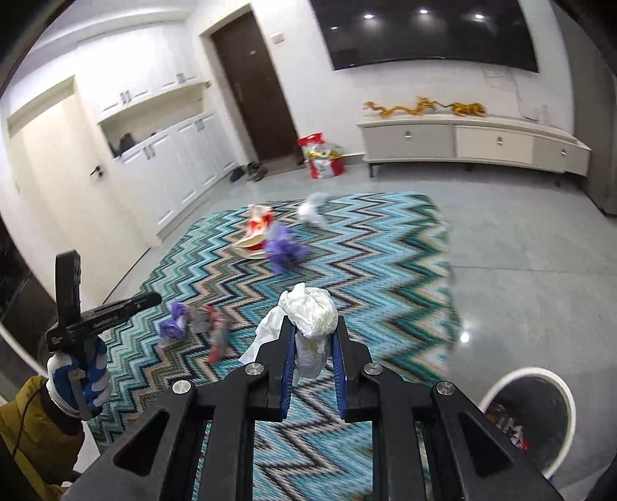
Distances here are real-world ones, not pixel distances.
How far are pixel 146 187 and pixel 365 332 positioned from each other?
2308 mm

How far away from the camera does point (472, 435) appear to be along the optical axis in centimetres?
4.5

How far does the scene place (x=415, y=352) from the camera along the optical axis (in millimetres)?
192

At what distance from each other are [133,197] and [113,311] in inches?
81.96

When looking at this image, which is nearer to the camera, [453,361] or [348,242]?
[348,242]

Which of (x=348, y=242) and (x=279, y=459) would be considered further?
(x=348, y=242)

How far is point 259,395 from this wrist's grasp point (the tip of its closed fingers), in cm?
6.4

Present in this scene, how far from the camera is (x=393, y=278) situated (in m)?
0.27

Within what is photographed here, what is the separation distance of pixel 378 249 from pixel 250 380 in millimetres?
271

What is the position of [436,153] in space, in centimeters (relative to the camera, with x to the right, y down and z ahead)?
(79.4, -71.3, 127.8)

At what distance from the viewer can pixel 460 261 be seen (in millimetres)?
829

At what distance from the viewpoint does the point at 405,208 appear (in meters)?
0.36

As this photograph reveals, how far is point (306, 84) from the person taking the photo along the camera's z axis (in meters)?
1.48

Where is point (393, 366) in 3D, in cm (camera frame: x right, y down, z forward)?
(7.1, 9.1, 18.9)

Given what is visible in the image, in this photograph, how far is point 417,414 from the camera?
0.06 metres

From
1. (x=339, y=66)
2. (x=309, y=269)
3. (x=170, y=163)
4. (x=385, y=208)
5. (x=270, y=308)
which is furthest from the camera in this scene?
(x=170, y=163)

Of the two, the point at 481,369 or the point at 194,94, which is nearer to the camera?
the point at 481,369

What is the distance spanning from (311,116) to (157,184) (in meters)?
1.53

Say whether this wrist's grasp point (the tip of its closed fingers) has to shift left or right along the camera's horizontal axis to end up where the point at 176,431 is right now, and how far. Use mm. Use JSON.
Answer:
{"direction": "left", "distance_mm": 39}

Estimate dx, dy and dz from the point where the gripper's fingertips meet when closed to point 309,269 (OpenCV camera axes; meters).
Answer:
(-0.007, -0.028, 0.196)

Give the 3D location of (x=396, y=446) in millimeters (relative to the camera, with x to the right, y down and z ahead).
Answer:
(21, 47, 45)

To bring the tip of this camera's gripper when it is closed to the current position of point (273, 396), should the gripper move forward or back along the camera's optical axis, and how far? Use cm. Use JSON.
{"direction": "back", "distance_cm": 6.2}

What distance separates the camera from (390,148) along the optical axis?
4.516ft

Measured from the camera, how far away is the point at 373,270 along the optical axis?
288 mm

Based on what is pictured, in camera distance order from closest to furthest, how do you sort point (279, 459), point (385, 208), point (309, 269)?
1. point (279, 459)
2. point (309, 269)
3. point (385, 208)

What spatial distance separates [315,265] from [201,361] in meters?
0.20

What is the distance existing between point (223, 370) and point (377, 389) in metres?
0.22
